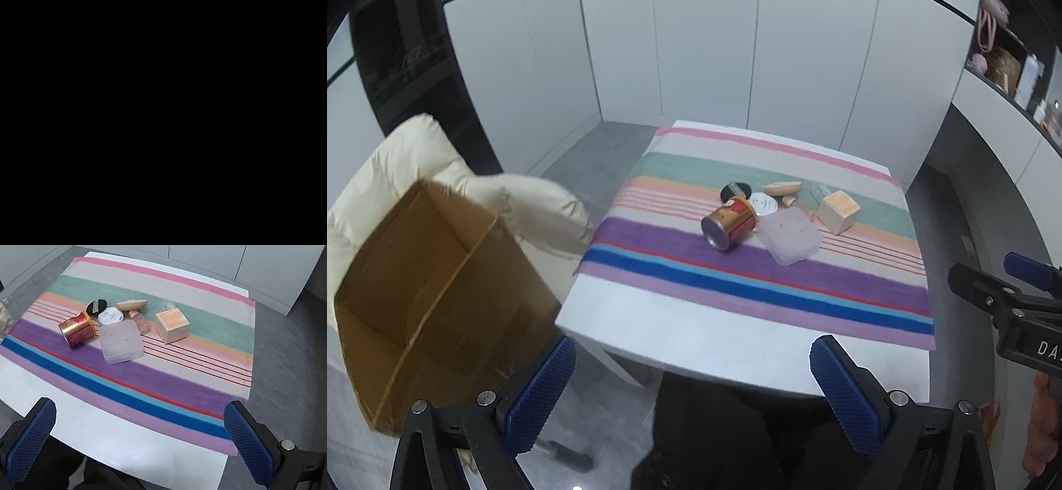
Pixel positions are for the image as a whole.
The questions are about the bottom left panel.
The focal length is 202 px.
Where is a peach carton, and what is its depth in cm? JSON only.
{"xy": [172, 325], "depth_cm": 38.2}
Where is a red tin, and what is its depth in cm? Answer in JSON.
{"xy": [76, 328], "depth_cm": 37.5}
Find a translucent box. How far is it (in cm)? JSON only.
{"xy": [122, 341], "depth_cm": 38.4}
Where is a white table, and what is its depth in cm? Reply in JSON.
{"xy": [85, 424], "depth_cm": 31.5}
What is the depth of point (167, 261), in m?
1.296
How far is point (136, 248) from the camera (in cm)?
133.2
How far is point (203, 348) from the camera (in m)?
0.405
